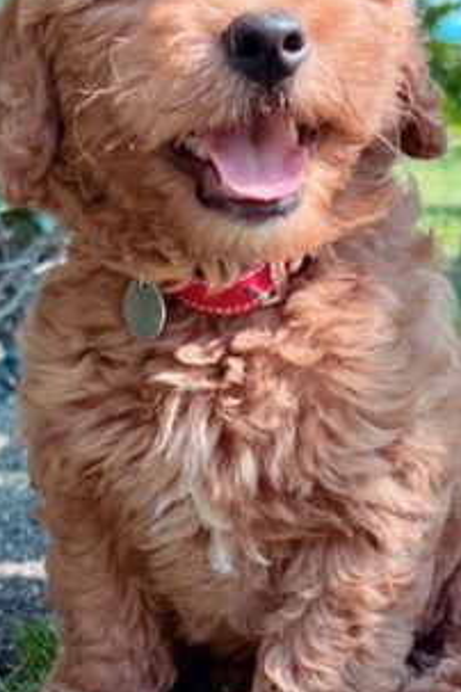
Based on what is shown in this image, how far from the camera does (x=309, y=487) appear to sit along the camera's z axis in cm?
227

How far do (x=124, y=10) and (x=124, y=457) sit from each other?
0.73 m

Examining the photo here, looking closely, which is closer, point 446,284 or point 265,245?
point 265,245

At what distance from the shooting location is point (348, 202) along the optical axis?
7.74ft

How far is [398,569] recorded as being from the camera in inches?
90.5

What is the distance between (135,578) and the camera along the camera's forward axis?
254cm

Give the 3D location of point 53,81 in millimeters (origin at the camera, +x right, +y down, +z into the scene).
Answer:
(-296, -444, 2349)

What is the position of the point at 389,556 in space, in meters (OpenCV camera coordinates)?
(0.26, 0.35, 2.29)

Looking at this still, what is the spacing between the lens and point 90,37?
224 cm

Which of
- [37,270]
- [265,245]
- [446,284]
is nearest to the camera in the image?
[265,245]

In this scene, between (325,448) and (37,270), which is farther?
(37,270)

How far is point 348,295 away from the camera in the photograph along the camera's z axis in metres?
2.37

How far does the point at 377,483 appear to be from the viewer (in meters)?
2.28

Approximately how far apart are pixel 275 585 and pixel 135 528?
0.26m

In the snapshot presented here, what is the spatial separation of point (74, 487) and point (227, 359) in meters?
0.37

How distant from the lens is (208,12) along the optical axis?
203 centimetres

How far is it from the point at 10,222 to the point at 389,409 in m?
2.04

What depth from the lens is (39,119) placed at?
2333 mm

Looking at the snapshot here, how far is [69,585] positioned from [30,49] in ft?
3.11

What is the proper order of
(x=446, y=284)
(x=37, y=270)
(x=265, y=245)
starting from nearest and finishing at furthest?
(x=265, y=245), (x=446, y=284), (x=37, y=270)

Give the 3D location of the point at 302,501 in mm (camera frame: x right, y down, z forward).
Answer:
(119, 256, 2301)

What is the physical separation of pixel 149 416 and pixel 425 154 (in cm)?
70
